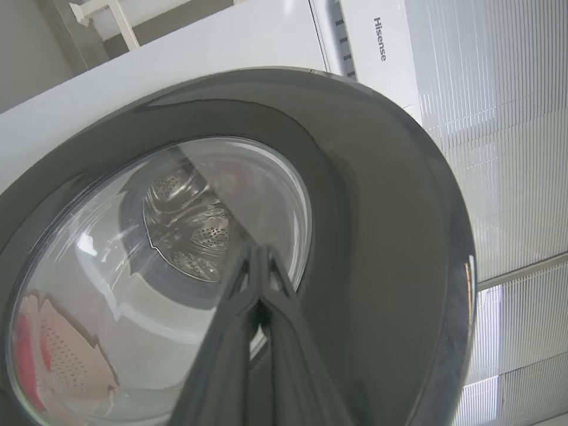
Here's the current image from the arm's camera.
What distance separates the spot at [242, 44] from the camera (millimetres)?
424
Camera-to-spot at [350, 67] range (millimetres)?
469
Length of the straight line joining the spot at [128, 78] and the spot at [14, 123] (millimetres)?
189
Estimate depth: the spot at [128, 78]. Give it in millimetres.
411
